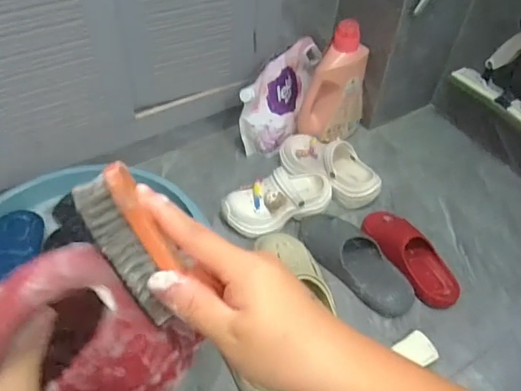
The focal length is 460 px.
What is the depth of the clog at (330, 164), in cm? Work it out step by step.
Edges: (286, 138), (378, 196)
Actual size ≈ 25.8 cm
Apparent size = sqrt((378 - 286)^2 + (196 - 138)^2) = 109 px
Distance = focal length * actual size / apparent size = 460 * 25.8 / 109 = 108.9 cm
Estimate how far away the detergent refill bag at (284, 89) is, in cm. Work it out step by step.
Edges: (304, 36), (261, 154)
Actual size ≈ 31.6 cm
Apparent size = sqrt((304 - 261)^2 + (154 - 36)^2) = 126 px
Distance = focal length * actual size / apparent size = 460 * 31.6 / 126 = 115.4 cm
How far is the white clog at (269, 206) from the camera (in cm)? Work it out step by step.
Edges: (225, 222), (327, 178)
Actual size ≈ 24.7 cm
Apparent size = sqrt((327 - 225)^2 + (222 - 178)^2) = 111 px
Distance = focal length * actual size / apparent size = 460 * 24.7 / 111 = 102.4 cm
